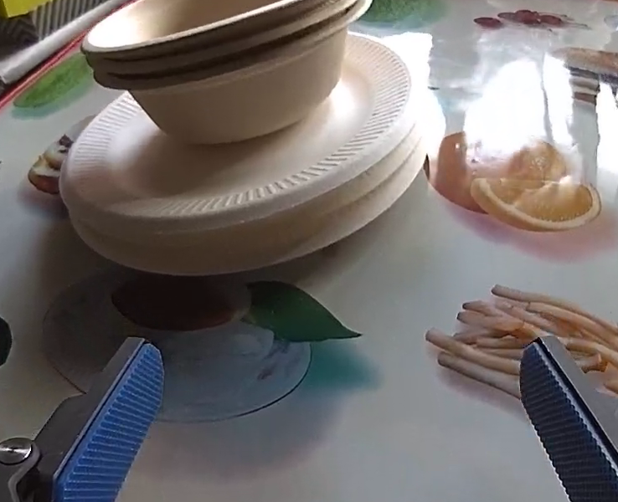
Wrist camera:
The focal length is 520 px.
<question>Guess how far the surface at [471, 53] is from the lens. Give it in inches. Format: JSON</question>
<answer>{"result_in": 11.7}</answer>
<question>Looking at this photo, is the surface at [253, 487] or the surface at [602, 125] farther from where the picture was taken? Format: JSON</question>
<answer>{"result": "surface at [602, 125]"}</answer>
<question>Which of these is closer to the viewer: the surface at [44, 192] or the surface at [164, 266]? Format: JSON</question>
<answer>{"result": "surface at [164, 266]"}</answer>
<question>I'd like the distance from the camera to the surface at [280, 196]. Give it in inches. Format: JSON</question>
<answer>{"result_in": 6.8}</answer>
